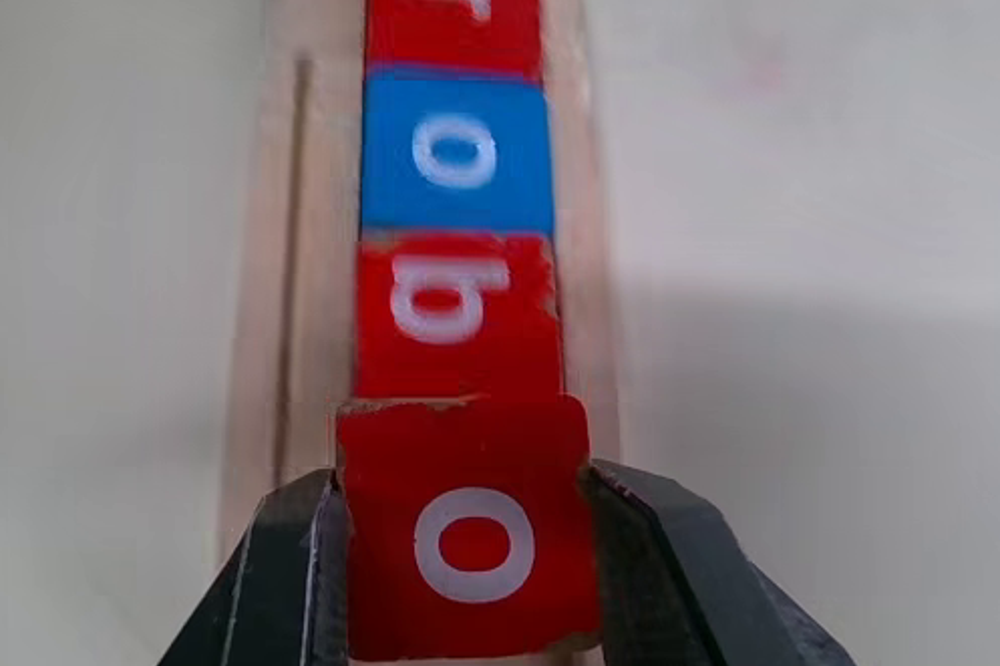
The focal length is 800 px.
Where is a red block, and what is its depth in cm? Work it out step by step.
Position in the image: (471, 554)
Edge pixels: (460, 400), (476, 655)
Apparent size = sqrt((476 - 460)**2 + (655 - 400)**2) = 256 px
Real size ~ 3.1 cm
Distance from the camera = focal length * real size / apparent size = 800 * 3.1 / 256 = 9.7 cm
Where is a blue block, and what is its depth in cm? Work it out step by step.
Position in the image: (455, 147)
Edge pixels: (362, 149), (549, 158)
Apparent size = sqrt((549 - 362)**2 + (158 - 149)**2) = 187 px
Real size ~ 3.0 cm
Distance from the camera = focal length * real size / apparent size = 800 * 3.0 / 187 = 12.8 cm
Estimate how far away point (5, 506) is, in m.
0.112
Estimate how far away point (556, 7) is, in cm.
14.7
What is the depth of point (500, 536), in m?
0.095
